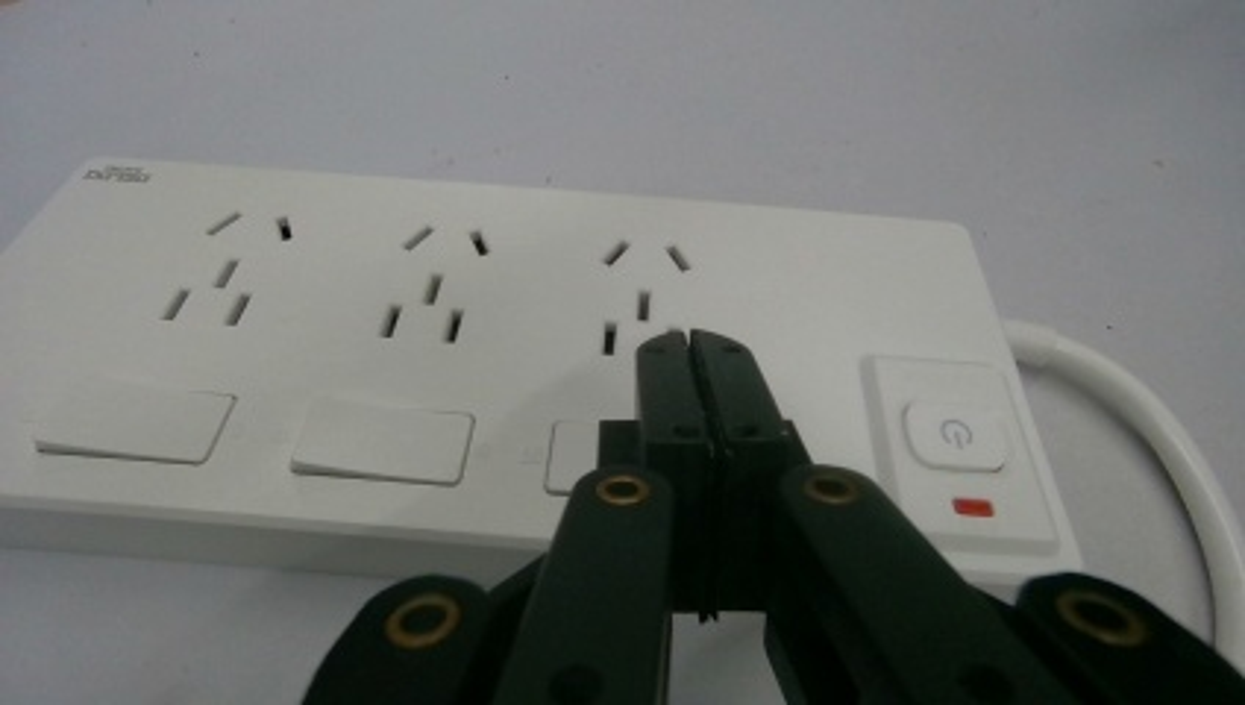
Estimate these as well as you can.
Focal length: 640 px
Prompt: Depth reading at the white power strip at (318, 365)?
Response: 12.1 cm

Prompt: Please, the length of the power button at (958, 436)?
Response: 1.8 cm

